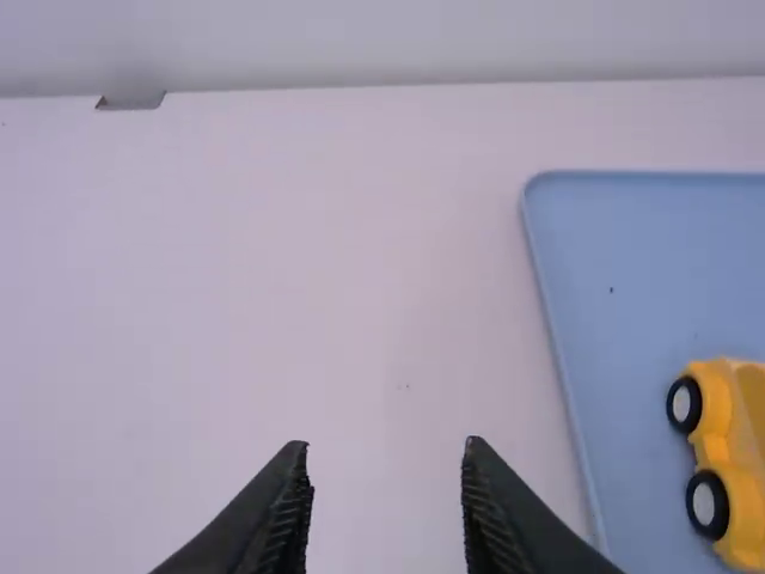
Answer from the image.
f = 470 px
Is the car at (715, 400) located at the right of the gripper, in this picture? (Y/N)
Answer: Y.
Advance the TCP 20 centimeters along its approach direction: would it remain short of the car? (Y/N)
Answer: N.
